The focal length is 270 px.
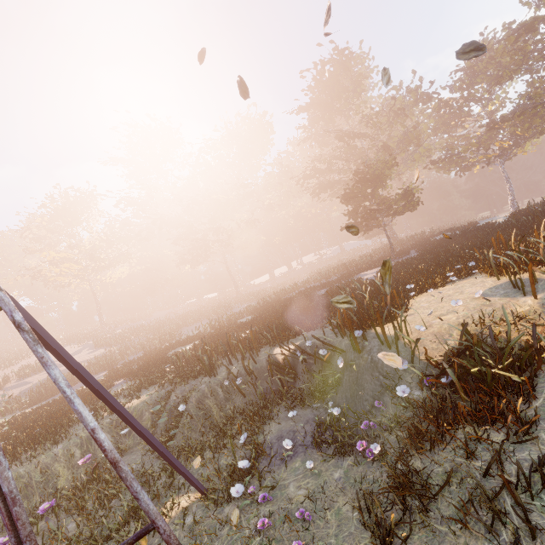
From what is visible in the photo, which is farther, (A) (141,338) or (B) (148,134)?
(B) (148,134)

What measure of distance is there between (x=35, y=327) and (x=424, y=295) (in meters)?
10.6

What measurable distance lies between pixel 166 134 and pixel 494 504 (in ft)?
216

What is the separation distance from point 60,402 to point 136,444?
10.7m

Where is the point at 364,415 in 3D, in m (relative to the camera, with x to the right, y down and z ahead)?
(1.93, 2.98, 5.68)

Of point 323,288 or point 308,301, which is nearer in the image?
point 308,301

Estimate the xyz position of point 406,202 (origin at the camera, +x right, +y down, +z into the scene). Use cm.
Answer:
(1104, -578, 2242)

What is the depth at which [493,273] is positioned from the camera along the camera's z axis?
8672 mm

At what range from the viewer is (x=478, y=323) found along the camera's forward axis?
634 centimetres

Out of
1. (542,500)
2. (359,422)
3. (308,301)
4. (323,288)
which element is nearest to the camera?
(542,500)

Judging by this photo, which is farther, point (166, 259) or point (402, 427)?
point (166, 259)

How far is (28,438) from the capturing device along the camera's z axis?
1080 centimetres

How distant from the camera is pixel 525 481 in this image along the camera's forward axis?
298cm

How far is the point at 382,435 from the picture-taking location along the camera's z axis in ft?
15.2

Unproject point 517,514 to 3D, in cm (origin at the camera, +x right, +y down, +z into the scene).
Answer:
(239, 237, 266)

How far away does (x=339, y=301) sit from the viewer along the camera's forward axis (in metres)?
2.49

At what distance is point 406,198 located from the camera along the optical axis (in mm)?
22656

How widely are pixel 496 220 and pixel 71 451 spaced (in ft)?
105

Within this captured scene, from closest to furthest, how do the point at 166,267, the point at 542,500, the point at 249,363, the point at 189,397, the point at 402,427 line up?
1. the point at 542,500
2. the point at 402,427
3. the point at 189,397
4. the point at 249,363
5. the point at 166,267

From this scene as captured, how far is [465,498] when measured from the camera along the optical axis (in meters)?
3.38

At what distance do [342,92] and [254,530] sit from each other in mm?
42798

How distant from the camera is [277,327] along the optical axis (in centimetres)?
1320

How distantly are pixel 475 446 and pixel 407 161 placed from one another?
41070 millimetres
